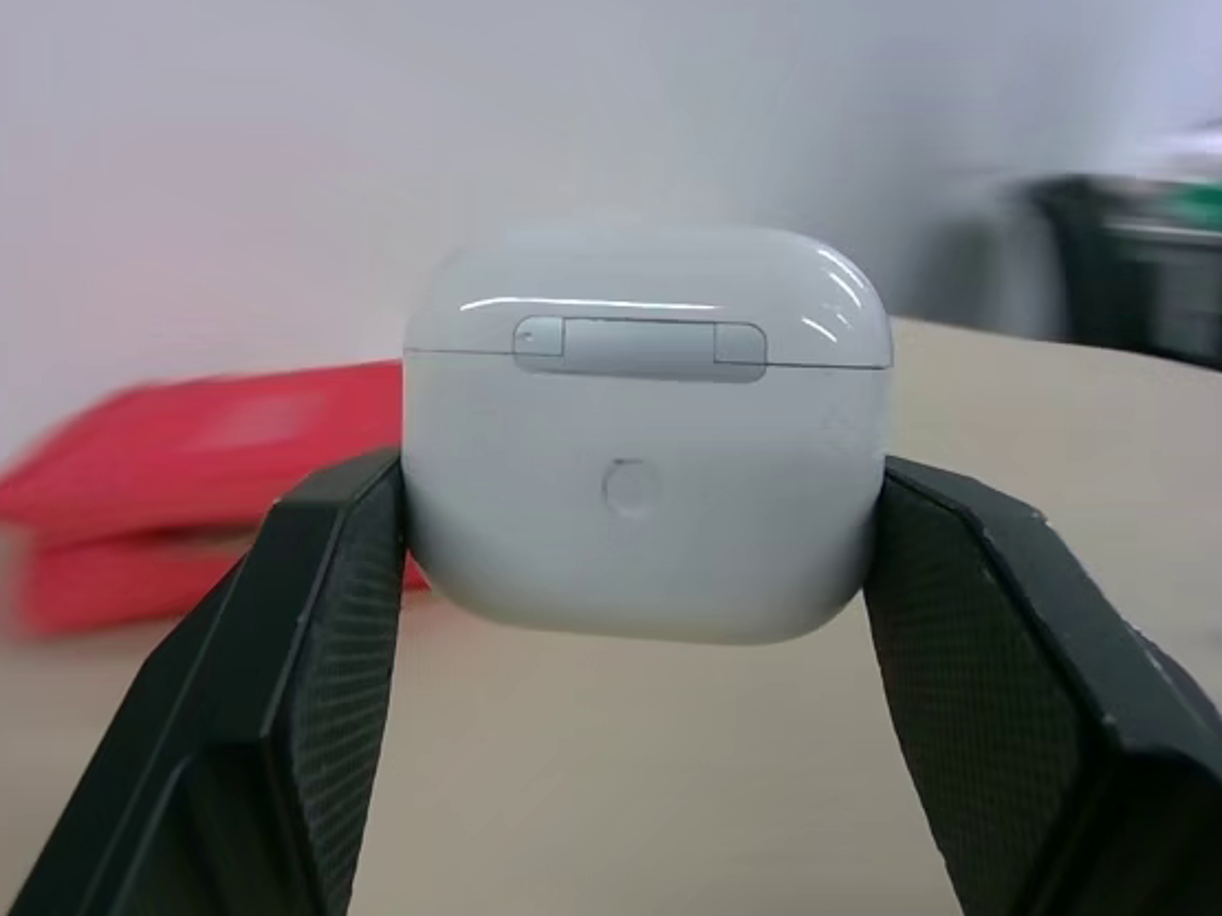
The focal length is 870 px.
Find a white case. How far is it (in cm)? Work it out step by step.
Position in the image: (644, 441)
Endpoints: (404, 435), (884, 435)
Apparent size = 884 − 404 = 480 px
True size ≈ 5.1 cm
Distance = focal length × true size ÷ apparent size = 870 × 5.1 ÷ 480 = 9.2 cm
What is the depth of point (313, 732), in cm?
6.4
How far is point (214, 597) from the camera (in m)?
0.068
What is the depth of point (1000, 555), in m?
0.070
